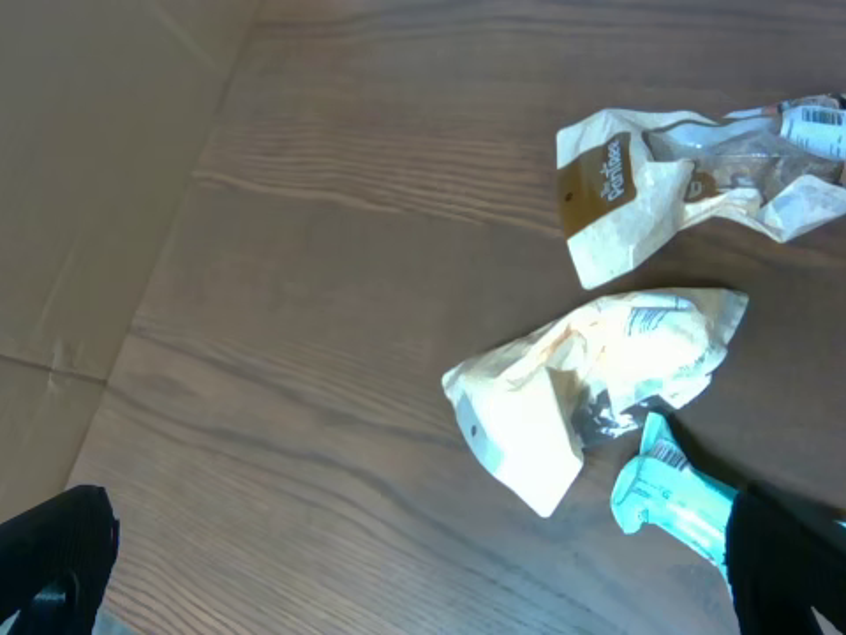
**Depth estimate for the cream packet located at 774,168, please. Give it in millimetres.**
~367 mm.

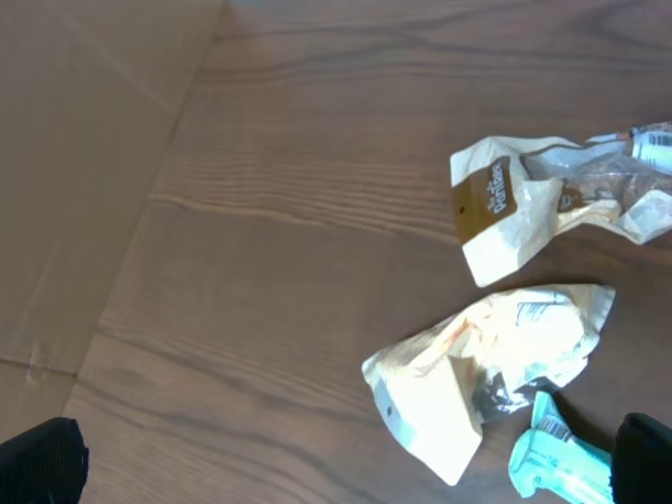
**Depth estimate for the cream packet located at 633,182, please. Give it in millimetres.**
~380 mm.

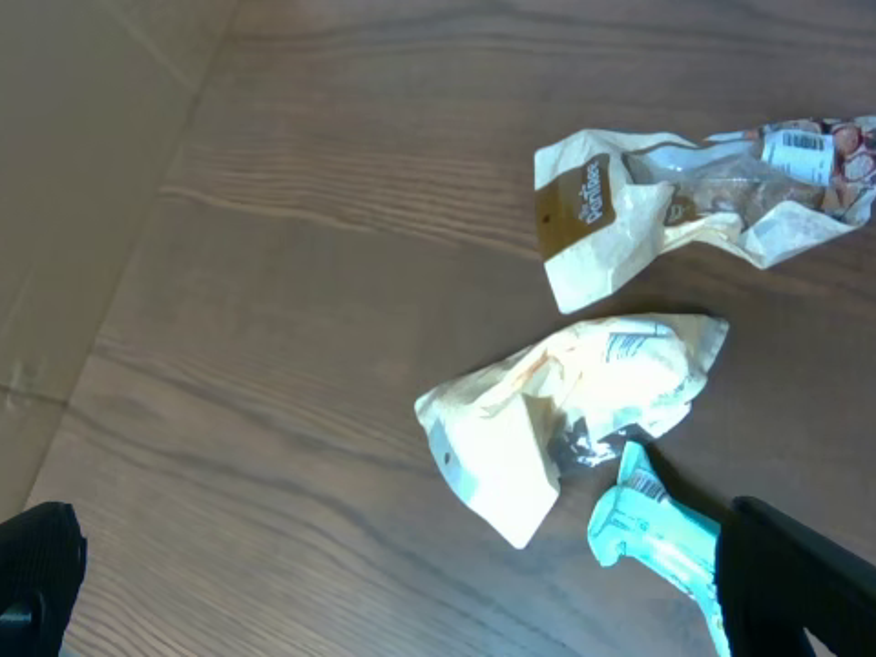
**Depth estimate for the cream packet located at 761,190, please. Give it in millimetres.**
~370 mm.

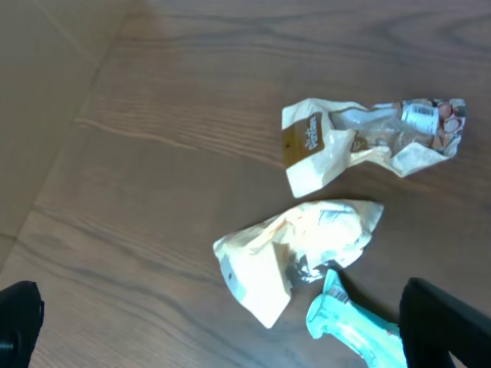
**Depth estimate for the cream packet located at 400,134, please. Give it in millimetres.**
~390 mm.

